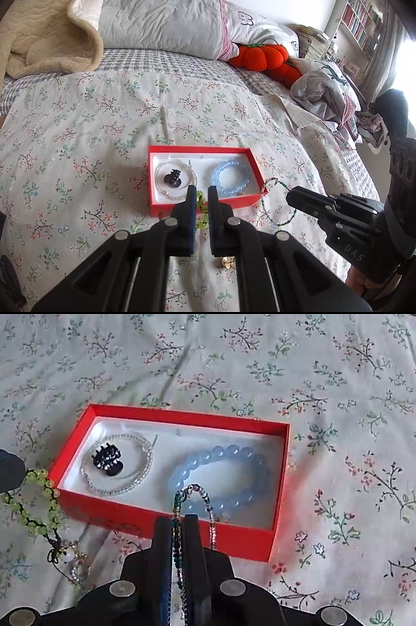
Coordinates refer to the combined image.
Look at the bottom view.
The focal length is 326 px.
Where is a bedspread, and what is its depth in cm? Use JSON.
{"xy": [413, 440], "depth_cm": 26.0}
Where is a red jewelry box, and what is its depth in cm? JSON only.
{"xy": [246, 543], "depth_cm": 20.8}
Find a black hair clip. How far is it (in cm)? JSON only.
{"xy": [106, 460], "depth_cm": 25.9}
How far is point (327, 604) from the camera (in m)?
0.20
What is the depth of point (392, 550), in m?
0.21
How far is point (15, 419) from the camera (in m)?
0.39
